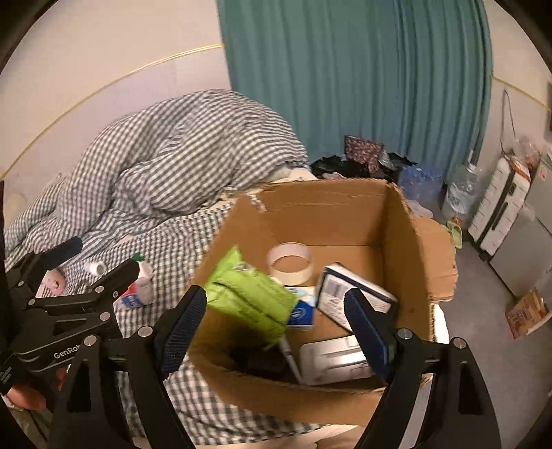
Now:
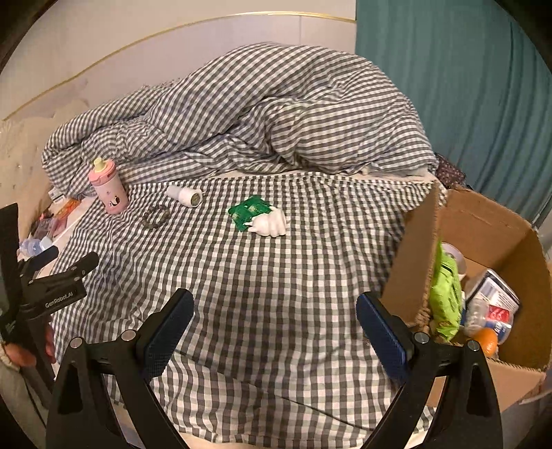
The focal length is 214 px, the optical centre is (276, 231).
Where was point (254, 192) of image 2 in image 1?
[137, 250]
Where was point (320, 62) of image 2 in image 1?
[155, 120]
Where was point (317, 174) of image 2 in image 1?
[177, 219]
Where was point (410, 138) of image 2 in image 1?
[253, 149]
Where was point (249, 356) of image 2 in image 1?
hidden
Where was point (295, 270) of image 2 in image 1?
[158, 307]
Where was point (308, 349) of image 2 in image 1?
hidden
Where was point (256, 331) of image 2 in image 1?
hidden
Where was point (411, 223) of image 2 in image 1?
hidden
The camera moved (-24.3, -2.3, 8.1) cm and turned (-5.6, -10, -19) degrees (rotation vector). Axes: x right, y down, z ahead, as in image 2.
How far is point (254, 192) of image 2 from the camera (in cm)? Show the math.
Same point in image 1: (137, 250)
Lens distortion: too large to triangulate
Estimated depth ≈ 49.4 cm
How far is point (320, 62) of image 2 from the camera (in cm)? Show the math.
Same point in image 1: (155, 120)
Lens distortion: too large to triangulate
Estimated depth ≈ 40.2 cm
